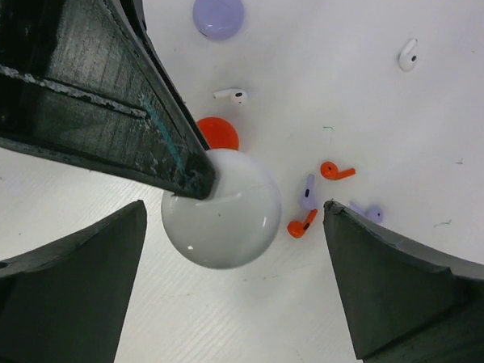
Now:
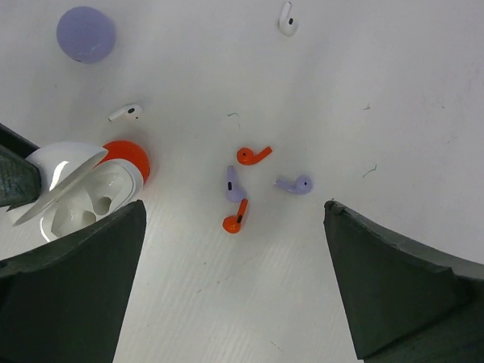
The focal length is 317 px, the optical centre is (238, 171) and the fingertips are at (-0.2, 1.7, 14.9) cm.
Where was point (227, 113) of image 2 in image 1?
[323, 125]
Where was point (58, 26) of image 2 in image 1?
out of view
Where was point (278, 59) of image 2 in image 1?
[387, 90]
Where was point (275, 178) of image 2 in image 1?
[350, 200]
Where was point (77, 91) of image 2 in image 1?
[192, 61]
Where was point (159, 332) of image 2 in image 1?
[196, 304]
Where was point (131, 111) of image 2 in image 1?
[238, 95]
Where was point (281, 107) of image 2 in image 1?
[376, 135]
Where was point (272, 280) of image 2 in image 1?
[317, 294]
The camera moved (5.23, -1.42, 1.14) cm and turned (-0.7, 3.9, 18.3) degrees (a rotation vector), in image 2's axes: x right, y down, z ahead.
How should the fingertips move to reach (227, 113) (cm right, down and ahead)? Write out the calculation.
Same point in image 1: (323, 125)
Lens distortion: small
Without the rotation = (323, 125) rotated by (0.7, -3.9, -18.3) degrees = (282, 101)
Parallax in x = 282 - 227 = 55 px
Pixels from centre = 282 - 238 = 44 px
Depth = (focal length * move right - pixels from centre * move ahead) / parallax = (317 * 5.23 - 44 * 1.14) / 55 = (1657.91 - 50.16) / 55 = 1607.75 / 55 = 29.2 cm
Right of the camera = (x - centre x) * depth / focal length = (227 - 238) * 29.2 / 317 = -1.0 cm
Down from the camera = (y - centre y) * depth / focal length = (113 - 171) * 29.2 / 317 = -5.3 cm
From the fingertips = (right, down, depth) - fingertips = (-1.0, -5.3, 29.2) - (-0.2, 1.7, 14.9) = (-0.8, -7.0, 14.3) cm
If I closed now, would that point be between the fingertips? no
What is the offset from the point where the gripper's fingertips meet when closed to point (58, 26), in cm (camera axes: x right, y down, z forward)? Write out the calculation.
Same point in image 1: out of view, so can't triangulate
Depth by eye ≈ 27.6 cm
Right of the camera ≈ -15.9 cm
Down from the camera ≈ -12.9 cm
From the fingertips = (right, down, depth) - fingertips = (-15.9, -12.9, 27.6) - (-0.2, 1.7, 14.9) = (-15.7, -14.6, 12.7) cm
If I closed now, would that point be between the fingertips? no
